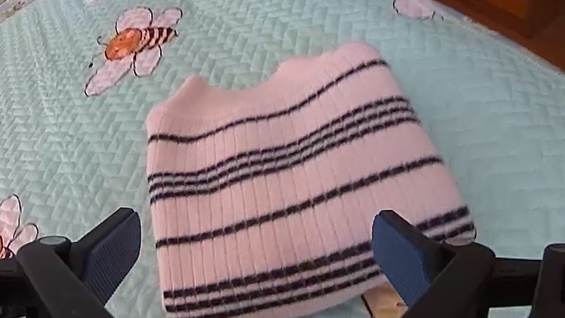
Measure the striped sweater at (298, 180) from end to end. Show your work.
Actual size: about 18.5 cm
Edges: (152, 222), (432, 143)
Apparent size = sqrt((432 - 152)^2 + (222 - 143)^2) = 291 px
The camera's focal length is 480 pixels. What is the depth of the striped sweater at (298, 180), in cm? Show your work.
Depth = focal length * actual size / apparent size = 480 * 18.5 / 291 = 30.5 cm
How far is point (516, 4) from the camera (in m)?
1.042
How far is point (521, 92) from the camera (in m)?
0.351
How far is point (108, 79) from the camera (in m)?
0.554
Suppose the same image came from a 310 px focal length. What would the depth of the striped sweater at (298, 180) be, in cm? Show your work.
Depth = focal length * actual size / apparent size = 310 * 18.5 / 291 = 19.7 cm
